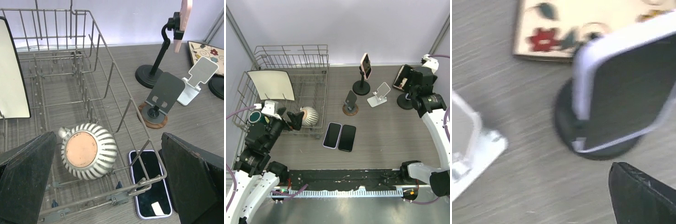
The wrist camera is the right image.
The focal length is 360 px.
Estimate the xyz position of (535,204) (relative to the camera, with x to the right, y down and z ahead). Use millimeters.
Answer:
(-34, 108, 413)

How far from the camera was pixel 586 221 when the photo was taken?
40.6 centimetres

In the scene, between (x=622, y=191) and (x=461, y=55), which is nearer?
(x=622, y=191)

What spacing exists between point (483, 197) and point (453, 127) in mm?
113

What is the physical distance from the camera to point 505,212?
1.348 feet

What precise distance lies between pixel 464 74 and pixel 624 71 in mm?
306

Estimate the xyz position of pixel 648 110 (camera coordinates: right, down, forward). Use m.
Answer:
(0.062, -0.001, 0.281)

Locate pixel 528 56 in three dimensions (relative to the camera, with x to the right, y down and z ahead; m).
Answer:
(-0.046, -0.069, 0.448)

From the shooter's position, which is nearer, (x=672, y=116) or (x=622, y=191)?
(x=622, y=191)

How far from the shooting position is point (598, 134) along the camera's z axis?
0.279m

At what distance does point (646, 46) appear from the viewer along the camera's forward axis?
0.194m

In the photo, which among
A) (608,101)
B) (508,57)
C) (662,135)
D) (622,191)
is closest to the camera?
(622,191)

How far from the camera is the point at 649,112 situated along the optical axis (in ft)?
0.938

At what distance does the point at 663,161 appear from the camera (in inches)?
16.67

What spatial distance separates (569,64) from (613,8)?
0.090 meters

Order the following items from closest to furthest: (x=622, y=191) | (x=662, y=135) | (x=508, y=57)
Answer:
1. (x=622, y=191)
2. (x=662, y=135)
3. (x=508, y=57)

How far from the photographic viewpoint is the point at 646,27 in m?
0.191

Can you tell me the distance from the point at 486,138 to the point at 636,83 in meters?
0.248

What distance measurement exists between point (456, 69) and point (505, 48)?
7.2cm

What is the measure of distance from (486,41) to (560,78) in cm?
11.4

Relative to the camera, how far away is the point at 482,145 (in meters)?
0.425

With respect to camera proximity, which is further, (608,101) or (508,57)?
(508,57)

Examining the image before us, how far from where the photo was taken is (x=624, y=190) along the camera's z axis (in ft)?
0.437
